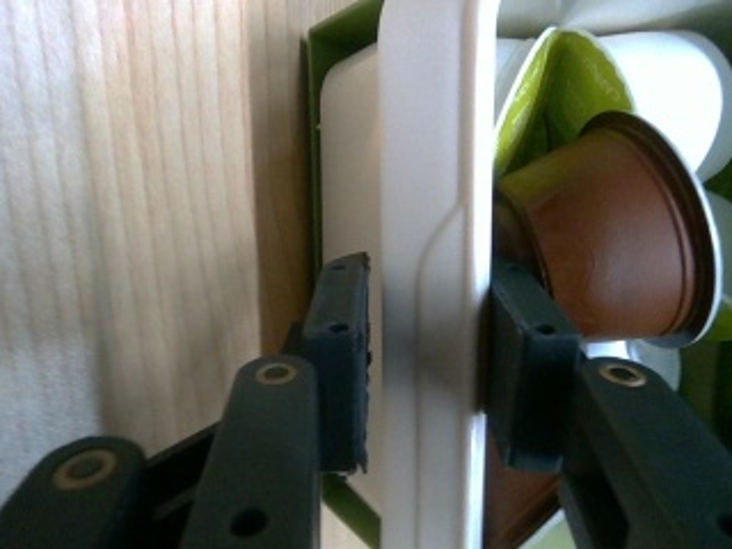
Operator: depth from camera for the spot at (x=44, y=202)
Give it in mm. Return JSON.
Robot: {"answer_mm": 81}
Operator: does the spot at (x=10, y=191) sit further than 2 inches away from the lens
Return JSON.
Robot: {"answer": true}
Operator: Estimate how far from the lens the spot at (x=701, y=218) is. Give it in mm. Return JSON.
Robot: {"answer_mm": 96}
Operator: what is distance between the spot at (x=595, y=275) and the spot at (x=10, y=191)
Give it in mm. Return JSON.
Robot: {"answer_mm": 102}
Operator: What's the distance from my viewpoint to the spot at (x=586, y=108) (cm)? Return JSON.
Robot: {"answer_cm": 12.3}
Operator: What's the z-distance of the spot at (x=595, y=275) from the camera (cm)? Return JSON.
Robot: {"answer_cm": 9.5}
